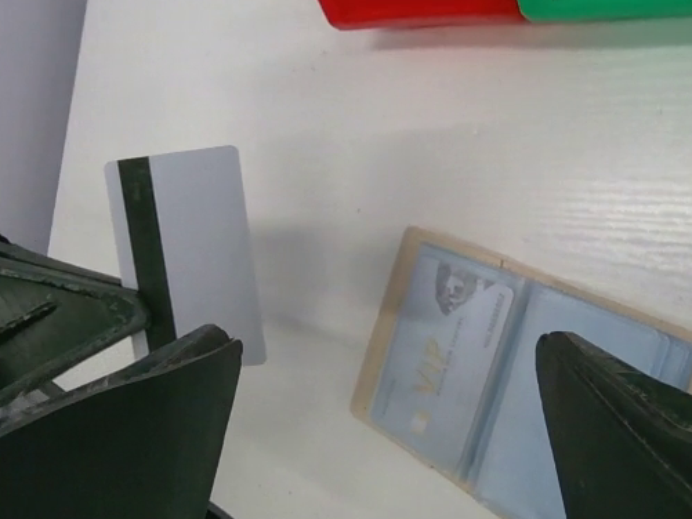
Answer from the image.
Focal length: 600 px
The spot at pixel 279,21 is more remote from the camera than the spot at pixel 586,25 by 16.3 centimetres.
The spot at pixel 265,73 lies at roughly 41.6 centimetres from the camera.
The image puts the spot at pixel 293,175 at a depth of 38.1 centimetres.
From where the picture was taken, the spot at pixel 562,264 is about 24.4 centimetres away.
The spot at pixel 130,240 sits 23.8 centimetres from the camera.
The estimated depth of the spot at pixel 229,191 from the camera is 23.1 centimetres.
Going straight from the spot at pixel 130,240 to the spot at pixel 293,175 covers 15.8 centimetres.
